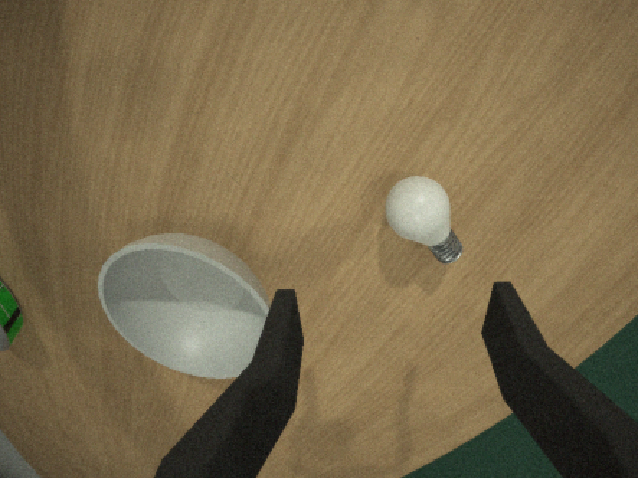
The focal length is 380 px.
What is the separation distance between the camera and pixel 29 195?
18.6cm

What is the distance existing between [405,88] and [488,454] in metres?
0.62

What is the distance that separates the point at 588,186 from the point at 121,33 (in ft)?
0.76

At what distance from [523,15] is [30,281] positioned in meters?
0.34

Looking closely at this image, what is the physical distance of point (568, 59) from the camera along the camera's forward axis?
12.2 centimetres

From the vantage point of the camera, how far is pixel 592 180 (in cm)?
15.3

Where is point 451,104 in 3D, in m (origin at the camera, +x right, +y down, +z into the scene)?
(0.054, -0.056, 0.142)

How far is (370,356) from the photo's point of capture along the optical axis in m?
0.24

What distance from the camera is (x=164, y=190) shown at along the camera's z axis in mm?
178

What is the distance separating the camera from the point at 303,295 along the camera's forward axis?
0.21 metres

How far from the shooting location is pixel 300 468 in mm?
380

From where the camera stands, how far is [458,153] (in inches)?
6.09

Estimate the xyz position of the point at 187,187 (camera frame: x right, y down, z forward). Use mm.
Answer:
(-64, -25, 176)

